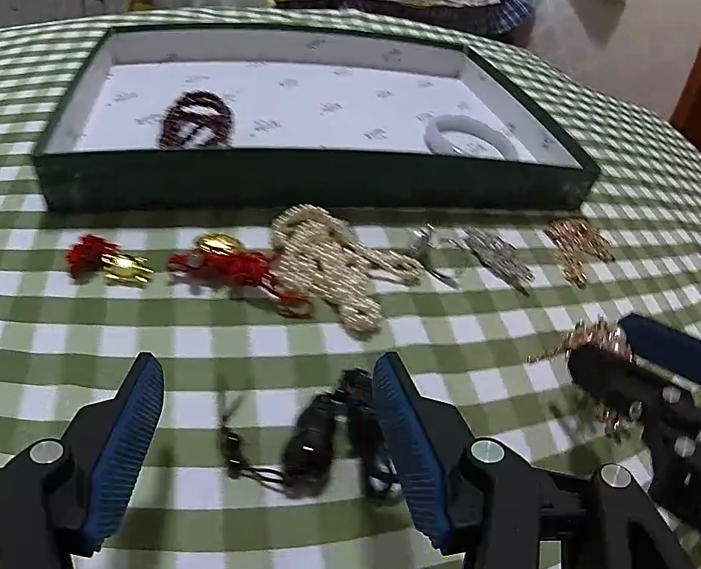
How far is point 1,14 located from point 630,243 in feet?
5.503

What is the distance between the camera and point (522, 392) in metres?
0.181

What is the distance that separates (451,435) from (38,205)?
22.0cm

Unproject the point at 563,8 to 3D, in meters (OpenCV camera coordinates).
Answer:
(0.889, -1.029, 1.409)

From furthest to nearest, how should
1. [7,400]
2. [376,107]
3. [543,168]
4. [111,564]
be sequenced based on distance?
[376,107] > [543,168] > [7,400] > [111,564]

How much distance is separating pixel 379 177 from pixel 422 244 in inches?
1.60

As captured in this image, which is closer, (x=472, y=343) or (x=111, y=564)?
(x=111, y=564)

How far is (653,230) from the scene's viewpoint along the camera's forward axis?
0.999 feet

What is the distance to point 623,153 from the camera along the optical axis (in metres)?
0.400

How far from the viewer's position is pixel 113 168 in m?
0.182

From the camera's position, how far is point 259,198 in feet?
0.717

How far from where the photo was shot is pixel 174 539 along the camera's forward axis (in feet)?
0.378

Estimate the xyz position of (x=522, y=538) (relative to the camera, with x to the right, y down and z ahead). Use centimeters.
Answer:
(2.9, 4.0, 6.1)

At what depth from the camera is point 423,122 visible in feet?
1.077

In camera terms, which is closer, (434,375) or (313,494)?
(313,494)

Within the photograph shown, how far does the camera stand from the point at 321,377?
0.168 m

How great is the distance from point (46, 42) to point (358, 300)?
425mm

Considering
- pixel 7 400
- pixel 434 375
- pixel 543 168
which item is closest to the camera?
pixel 7 400

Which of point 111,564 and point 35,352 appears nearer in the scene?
point 111,564

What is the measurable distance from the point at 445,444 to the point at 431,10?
110.2 centimetres

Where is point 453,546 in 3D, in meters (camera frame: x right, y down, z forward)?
(0.020, 0.046, 0.070)

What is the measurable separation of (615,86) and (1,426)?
197.1 centimetres

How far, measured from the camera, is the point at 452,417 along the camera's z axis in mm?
96
